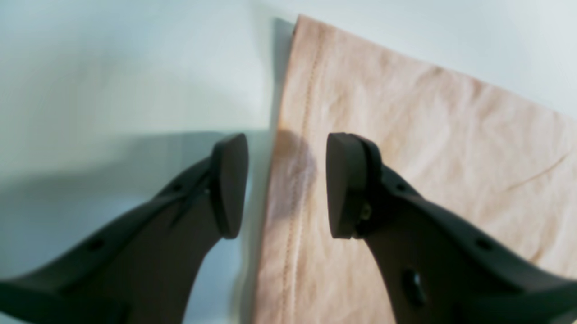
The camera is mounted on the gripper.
Which is farther out, the surface at (230, 253) or the surface at (573, 25)?
A. the surface at (573, 25)
B. the surface at (230, 253)
A
Figure out whether the stitched hem at (299, 148) or the surface at (194, 263) is nearer the camera.
A. the stitched hem at (299, 148)
B. the surface at (194, 263)
B
How do the surface at (533, 51) and the surface at (352, 125) compare, which is closer to the camera?
A. the surface at (352, 125)
B. the surface at (533, 51)
A
what's the real distance the surface at (194, 263) to the stitched hem at (299, 148)
A. 7.1 centimetres
B. 11.8 centimetres
C. 4.3 centimetres
D. 2.6 centimetres
A
Need depth of the surface at (327, 24) from the camera.
A. 7.7 centimetres
B. 13.5 centimetres
C. 23.6 centimetres
D. 41.4 centimetres
B
Could you estimate how far the surface at (148, 149) is from the camera?
A. 11.1 centimetres
B. 5.6 centimetres
C. 2.9 centimetres
A
